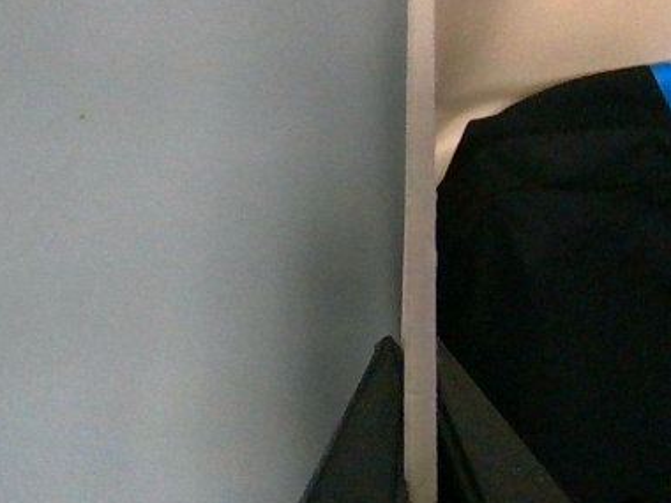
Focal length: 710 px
**Question:** i need the depth for the surface at [625, 269]
[cm] Reply in plain English.
**Answer:** The image puts the surface at [625, 269] at a depth of 27.5 centimeters.

**Question:** I'm wondering how far the surface at [161, 332] is from the surface at [528, 307]. [cm] Reply in plain English.
**Answer:** The segment joining the surface at [528, 307] and the surface at [161, 332] has a length of 16.6 centimeters.

**Question:** What's the camera depth reading for the surface at [34, 362], in cm? Reply in plain English.
**Answer:** The camera sees the surface at [34, 362] at a depth of 33.0 centimeters.

